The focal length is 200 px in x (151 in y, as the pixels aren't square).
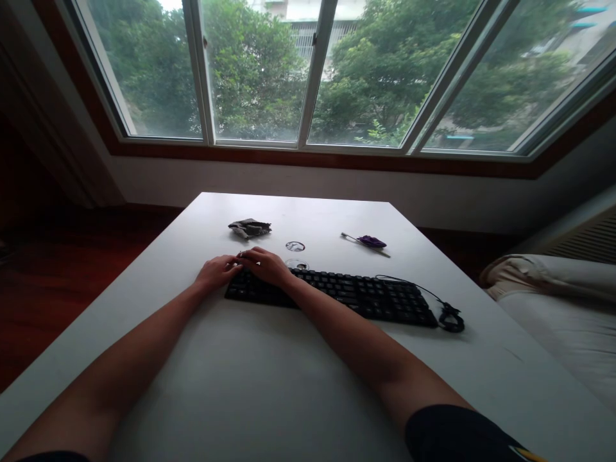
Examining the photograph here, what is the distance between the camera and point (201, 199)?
2.843 ft

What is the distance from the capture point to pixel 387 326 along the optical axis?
1.493ft

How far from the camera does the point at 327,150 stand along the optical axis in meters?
1.59

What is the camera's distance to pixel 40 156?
3.651 feet

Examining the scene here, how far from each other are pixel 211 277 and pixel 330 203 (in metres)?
0.77

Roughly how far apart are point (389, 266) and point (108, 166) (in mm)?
2427

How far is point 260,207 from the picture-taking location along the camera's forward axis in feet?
2.87

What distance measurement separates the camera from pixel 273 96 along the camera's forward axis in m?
5.80

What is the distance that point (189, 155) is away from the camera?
65.54 inches

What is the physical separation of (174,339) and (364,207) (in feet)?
3.10

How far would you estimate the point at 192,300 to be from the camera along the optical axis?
359 millimetres

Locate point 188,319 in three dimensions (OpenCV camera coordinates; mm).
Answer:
(-232, 233, 349)

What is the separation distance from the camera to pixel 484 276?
1682 mm

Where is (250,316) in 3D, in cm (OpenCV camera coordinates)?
(-11.8, 23.2, 39.5)

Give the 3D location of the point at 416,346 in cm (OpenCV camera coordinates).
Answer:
(19.4, 28.6, 44.2)

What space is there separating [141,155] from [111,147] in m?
0.23

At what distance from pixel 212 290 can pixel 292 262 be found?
244 mm
